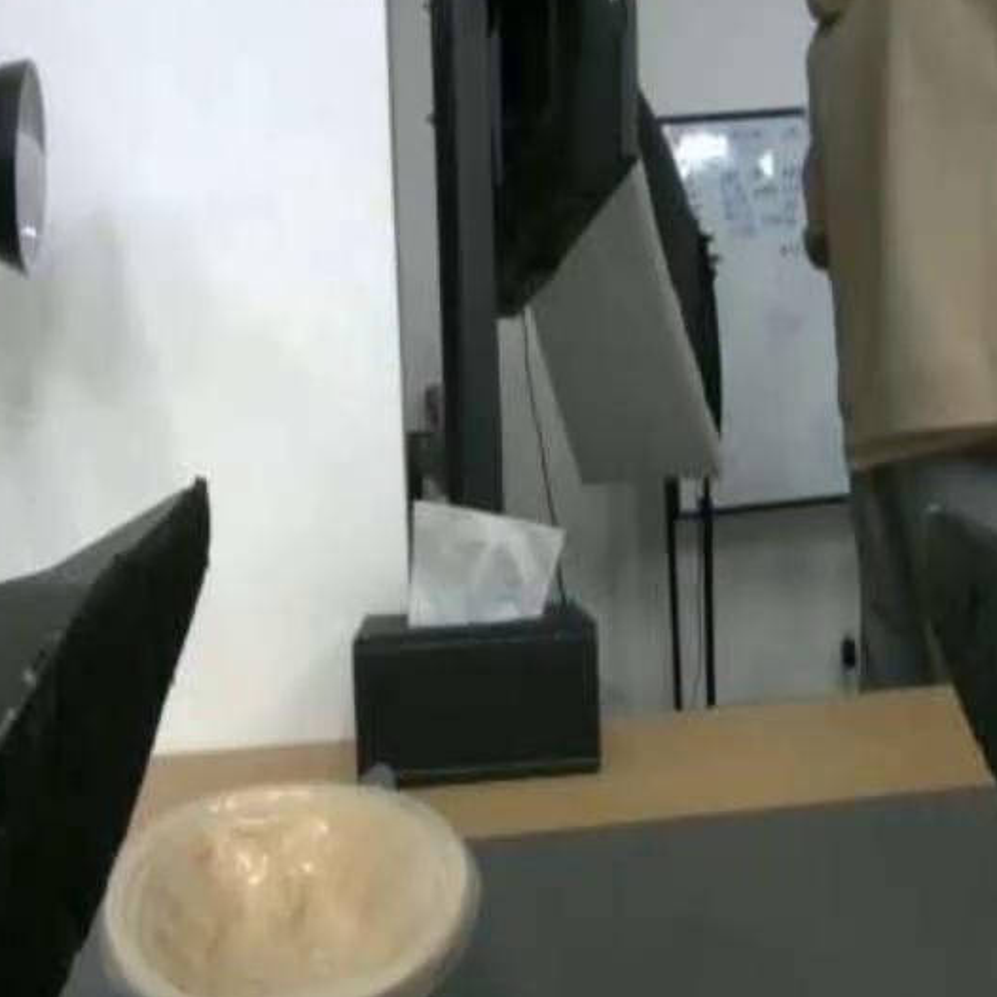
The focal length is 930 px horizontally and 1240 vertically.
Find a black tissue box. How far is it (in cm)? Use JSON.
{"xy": [474, 702], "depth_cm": 73.9}
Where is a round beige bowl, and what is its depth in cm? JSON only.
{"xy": [285, 920], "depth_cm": 45.9}
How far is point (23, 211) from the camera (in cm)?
70.8
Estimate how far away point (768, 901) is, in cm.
54.8
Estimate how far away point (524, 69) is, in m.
1.030
